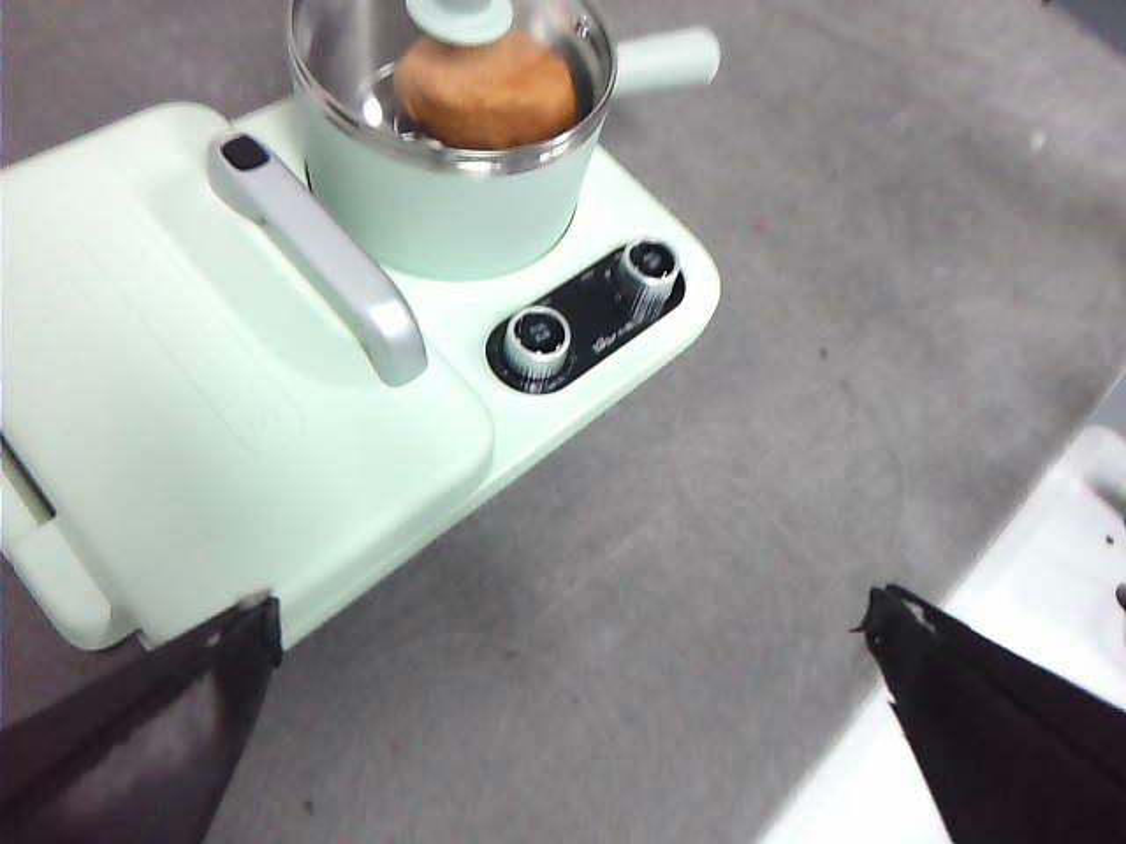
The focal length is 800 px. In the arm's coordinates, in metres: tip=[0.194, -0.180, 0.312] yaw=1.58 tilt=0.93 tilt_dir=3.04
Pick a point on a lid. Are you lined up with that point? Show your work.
Lid: pixel (220, 452)
Spot straight below the gripper: (486, 824)
Error right in the picture: about -0.124 m
Error up in the picture: about 0.129 m
Picture right, in the arm's axes = (cos(yaw), sin(yaw)) = (cos(1.58), sin(1.58)) = (-0.009, 1.000)
Picture up, in the arm's axes = (-sin(yaw), cos(yaw)) = (-1.000, -0.009)
Move = error right * picture right + error up * picture up = -0.124 * (-0.009, 1.000) + 0.129 * (-1.000, -0.009) = (-0.128, -0.125) m
New position = tip + move = (0.194, -0.180) + (-0.128, -0.125) = (0.066, -0.305) m
Distance to move = sqrt((-0.128)^2 + (-0.125)^2) = 0.179 m
Lined up (within 0.02 m)? 0.179 >= 0.02, so no
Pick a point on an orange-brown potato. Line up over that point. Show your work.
Orange-brown potato: pixel (498, 95)
Spot straight below the gripper: (486, 824)
Error right in the picture: about -0.019 m
Error up in the picture: about 0.309 m
Picture right, in the arm's axes = (cos(yaw), sin(yaw)) = (cos(1.58), sin(1.58)) = (-0.009, 1.000)
Picture up, in the arm's axes = (-sin(yaw), cos(yaw)) = (-1.000, -0.009)
Move = error right * picture right + error up * picture up = -0.019 * (-0.009, 1.000) + 0.309 * (-1.000, -0.009) = (-0.309, -0.022) m
New position = tip + move = (0.194, -0.180) + (-0.309, -0.022) = (-0.115, -0.202) m
Distance to move = sqrt((-0.309)^2 + (-0.022)^2) = 0.310 m
Lined up before the move (within 0.02 m)? 0.310 >= 0.02, so no
